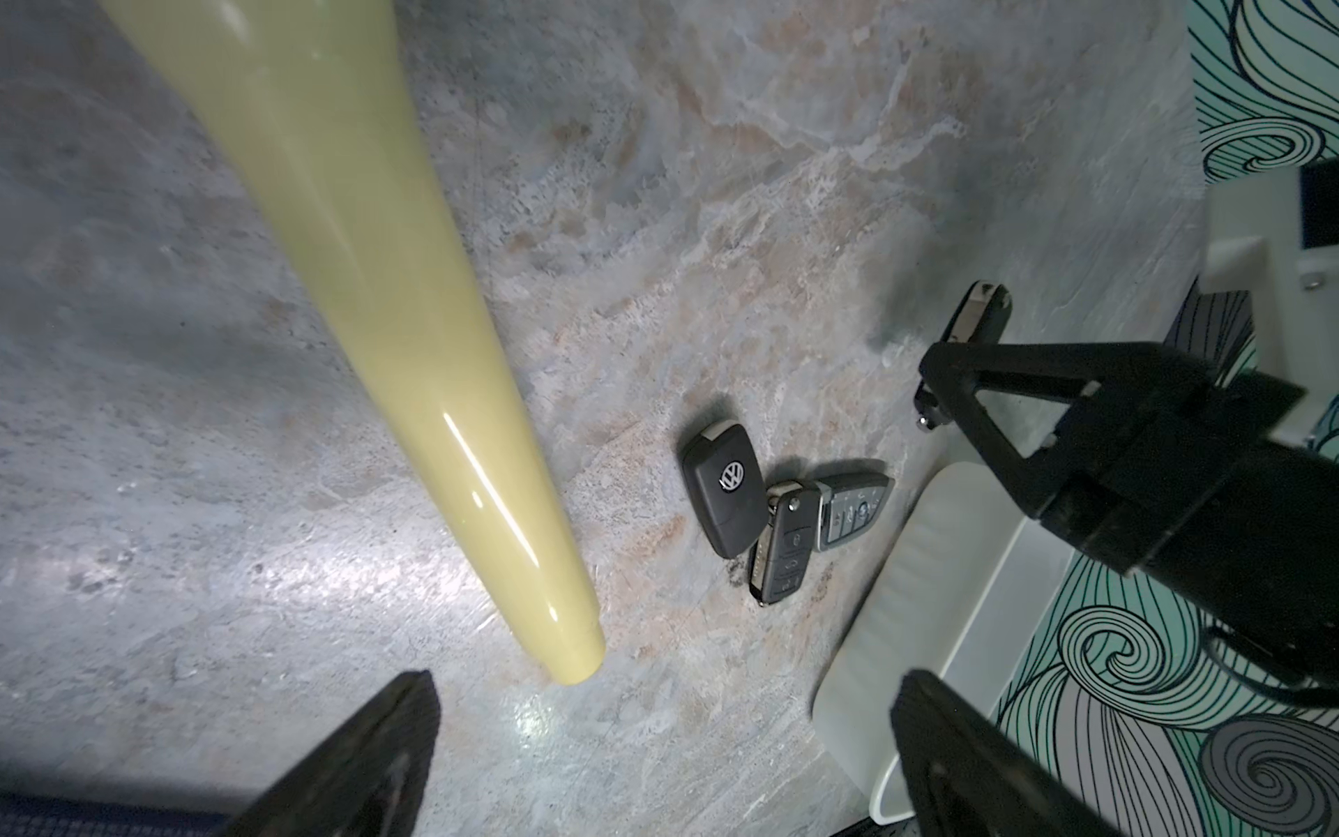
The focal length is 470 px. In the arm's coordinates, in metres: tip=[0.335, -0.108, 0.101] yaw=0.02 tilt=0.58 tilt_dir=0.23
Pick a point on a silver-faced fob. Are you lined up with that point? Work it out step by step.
Silver-faced fob: at (851, 508)
Spot straight below the gripper: (550, 538)
Offset right in the picture ≈ 0.180 m
Offset up in the picture ≈ -0.055 m (measured parallel to the ground, though from here the point appears above the landing spot)
Picture right, in the arm's axes = (cos(yaw), sin(yaw)) = (cos(0.02), sin(0.02)) = (1.000, 0.020)
Picture up, in the arm's axes = (-sin(yaw), cos(yaw)) = (-0.020, 1.000)
Move = offset right * picture right + offset up * picture up = 0.180 * (1.000, 0.020) + (-0.055) * (-0.020, 1.000) = (0.181, -0.051) m
Goal = tip + move = (0.335, -0.108) + (0.181, -0.051) = (0.516, -0.159) m
Length of the move = sqrt(0.181^2 + (-0.051)^2) = 0.188 m
Lined up (within 0.02 m)? 0.188 >= 0.02, so no
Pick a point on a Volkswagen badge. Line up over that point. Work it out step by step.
Volkswagen badge: at (733, 476)
Spot straight below the gripper: (550, 538)
Offset right in the picture ≈ 0.085 m
Offset up in the picture ≈ -0.009 m (measured parallel to the ground, though from here the point appears above the landing spot)
Picture right, in the arm's axes = (cos(yaw), sin(yaw)) = (cos(0.02), sin(0.02)) = (1.000, 0.020)
Picture up, in the arm's axes = (-sin(yaw), cos(yaw)) = (-0.020, 1.000)
Move = offset right * picture right + offset up * picture up = 0.085 * (1.000, 0.020) + (-0.009) * (-0.020, 1.000) = (0.085, -0.007) m
Goal = tip + move = (0.335, -0.108) + (0.085, -0.007) = (0.420, -0.115) m
Length of the move = sqrt(0.085^2 + (-0.007)^2) = 0.085 m
Lined up already (within 0.02 m)? 0.085 >= 0.02, so no
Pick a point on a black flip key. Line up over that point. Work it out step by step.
Black flip key: at (787, 550)
Spot straight below the gripper: (550, 538)
Offset right in the picture ≈ 0.125 m
Offset up in the picture ≈ -0.059 m
Picture right, in the arm's axes = (cos(yaw), sin(yaw)) = (cos(0.02), sin(0.02)) = (1.000, 0.020)
Picture up, in the arm's axes = (-sin(yaw), cos(yaw)) = (-0.020, 1.000)
Move = offset right * picture right + offset up * picture up = 0.125 * (1.000, 0.020) + (-0.059) * (-0.020, 1.000) = (0.126, -0.056) m
Goal = tip + move = (0.335, -0.108) + (0.126, -0.056) = (0.461, -0.164) m
Length of the move = sqrt(0.126^2 + (-0.056)^2) = 0.138 m
Lined up already (within 0.02 m)? 0.138 >= 0.02, so no
